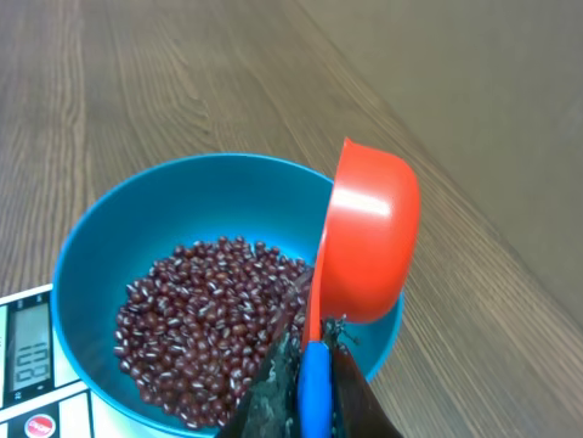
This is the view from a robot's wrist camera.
distance from camera to the bowl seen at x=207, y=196	26 cm
fingertip distance (the orange scoop)	4 cm
TCP to the scale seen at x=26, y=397 along tool axis	8 cm
vertical TCP jog to the scale in wrist frame	down: 11 cm
the bowl lateral position vs fingertips	left: 8 cm
the scale offset left or right of the jaws	left: 16 cm
